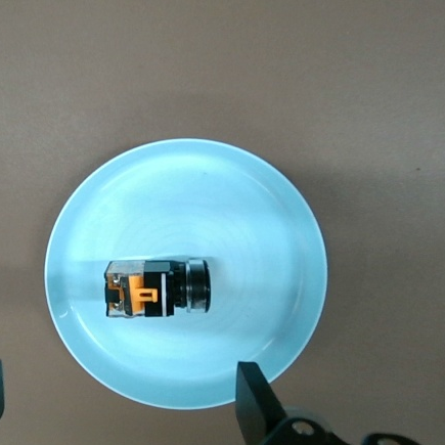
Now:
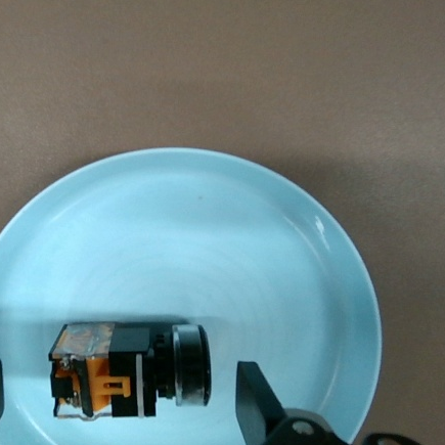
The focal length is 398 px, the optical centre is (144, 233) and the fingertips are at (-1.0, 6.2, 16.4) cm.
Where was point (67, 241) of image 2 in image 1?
[113, 203]
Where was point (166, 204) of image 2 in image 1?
[181, 177]
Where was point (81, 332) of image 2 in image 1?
[123, 264]
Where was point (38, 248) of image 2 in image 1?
[94, 207]
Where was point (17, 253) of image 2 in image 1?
[79, 210]
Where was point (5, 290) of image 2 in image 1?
[71, 237]
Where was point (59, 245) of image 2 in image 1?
[107, 205]
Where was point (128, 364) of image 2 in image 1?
[156, 280]
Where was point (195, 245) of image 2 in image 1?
[202, 206]
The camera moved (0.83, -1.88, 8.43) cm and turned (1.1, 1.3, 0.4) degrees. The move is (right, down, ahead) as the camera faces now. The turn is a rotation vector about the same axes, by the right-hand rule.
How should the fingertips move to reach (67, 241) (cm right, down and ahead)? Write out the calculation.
In image 1: (113, 203)
Lens distortion: small
Without the rotation = (113, 203) rotated by (-1.1, -1.3, -0.4) degrees = (104, 211)
Parallax in x = 104 − 67 = 37 px
Pixels from centre = 104 − 144 = -40 px
Depth = (focal length × move right − pixels from centre × move ahead) ÷ parallax = (398 × 0.83 − (-40) × 8.43) ÷ 37 = (330.34 − (-337.2)) ÷ 37 = 667.54 ÷ 37 = 18.0 cm
Right of the camera = (x − centre x) × depth ÷ focal length = (67 − 144) × 18.0 ÷ 398 = -3.5 cm
Down from the camera = (y − centre y) × depth ÷ focal length = (241 − 233) × 18.0 ÷ 398 = 0.4 cm
Offset = (right, down, depth) − fingertips = (-3.5, 0.4, 18.0) − (-1.0, 6.2, 16.4) = (-2.5, -5.8, 1.6) cm
Between the fingers? no
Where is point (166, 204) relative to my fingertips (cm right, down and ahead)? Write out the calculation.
In image 1: (181, 177)
Lens distortion: small
Without the rotation = (181, 177) rotated by (-1.1, -1.3, -0.4) degrees = (171, 185)
Parallax in y = 185 − 204 = -19 px
Pixels from centre = 185 − 233 = -48 px
Depth = (focal length × move down − pixels from centre × move ahead) ÷ parallax = (398 × (-1.88) − (-48) × 8.43) ÷ (-19) = (-748.24 − (-404.64)) ÷ (-19) = -343.6 ÷ (-19) = 18.1 cm
Right of the camera = (x − centre x) × depth ÷ focal length = (166 − 144) × 18.1 ÷ 398 = 1.0 cm
Down from the camera = (y − centre y) × depth ÷ focal length = (204 − 233) × 18.1 ÷ 398 = -1.3 cm
Offset = (right, down, depth) − fingertips = (1.0, -1.3, 18.1) − (-1.0, 6.2, 16.4) = (2.0, -7.5, 1.7) cm
Between the fingers? no
